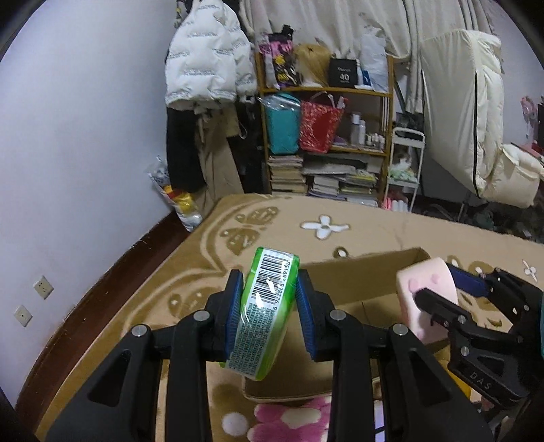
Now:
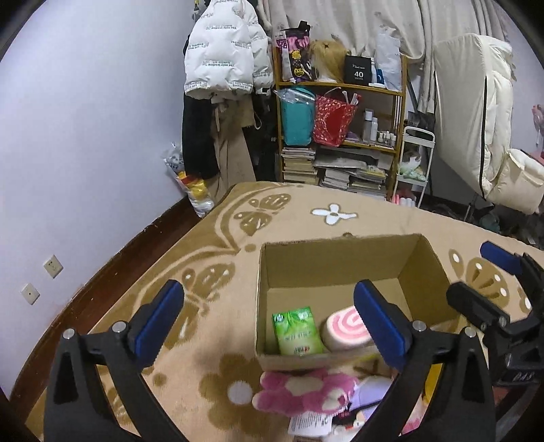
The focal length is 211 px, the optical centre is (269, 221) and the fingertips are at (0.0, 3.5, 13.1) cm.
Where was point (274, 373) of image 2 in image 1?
[269, 405]
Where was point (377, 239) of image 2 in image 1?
[374, 257]
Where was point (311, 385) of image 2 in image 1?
[308, 416]
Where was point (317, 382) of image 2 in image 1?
[314, 413]
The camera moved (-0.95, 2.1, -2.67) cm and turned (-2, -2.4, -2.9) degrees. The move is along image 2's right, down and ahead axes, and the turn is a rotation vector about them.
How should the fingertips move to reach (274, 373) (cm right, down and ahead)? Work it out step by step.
Same point in image 1: (269, 405)
Lens distortion: too large to triangulate
Depth by eye ≈ 20.6 cm
Right of the camera ≈ 0.7 cm
Down from the camera ≈ 18.4 cm
From the fingertips = (right, down, depth) − fingertips = (0.7, 18.4, 20.6) − (0.0, 3.5, 13.1) = (0.7, 14.9, 7.5) cm
Between the fingers? no
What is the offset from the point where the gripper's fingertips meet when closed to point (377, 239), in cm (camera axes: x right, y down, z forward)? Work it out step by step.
Same point in image 1: (374, 257)
Lens distortion: too large to triangulate
Depth by eye ≈ 25.8 cm
Right of the camera ≈ 14.8 cm
Down from the camera ≈ 2.4 cm
From the fingertips = (right, down, depth) − fingertips = (14.8, 2.4, 25.8) − (0.0, 3.5, 13.1) = (14.8, -1.1, 12.7) cm
Between the fingers? no
